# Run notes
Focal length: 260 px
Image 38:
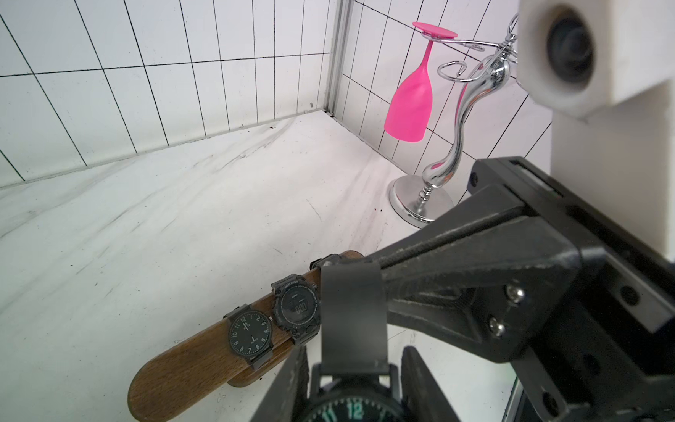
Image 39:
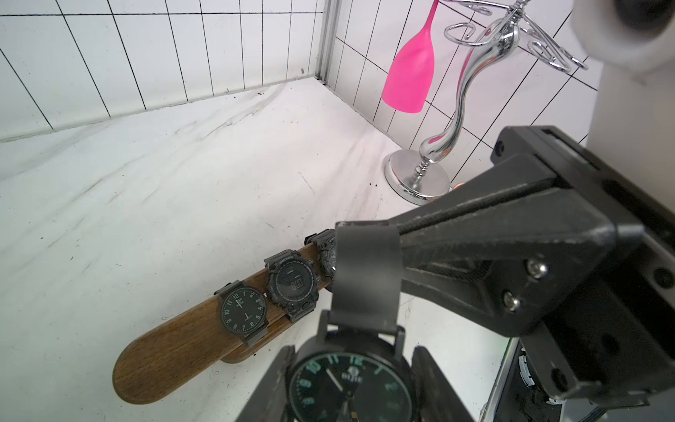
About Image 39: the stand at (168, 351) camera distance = 21 centimetres
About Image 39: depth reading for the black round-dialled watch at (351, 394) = 8 centimetres
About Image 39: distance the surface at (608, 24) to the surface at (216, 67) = 66 centimetres
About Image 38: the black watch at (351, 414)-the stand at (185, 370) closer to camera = the black watch
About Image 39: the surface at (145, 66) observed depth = 48 centimetres
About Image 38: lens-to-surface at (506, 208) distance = 10 centimetres
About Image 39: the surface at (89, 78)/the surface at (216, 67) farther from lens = the surface at (216, 67)
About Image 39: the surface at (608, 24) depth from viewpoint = 6 centimetres
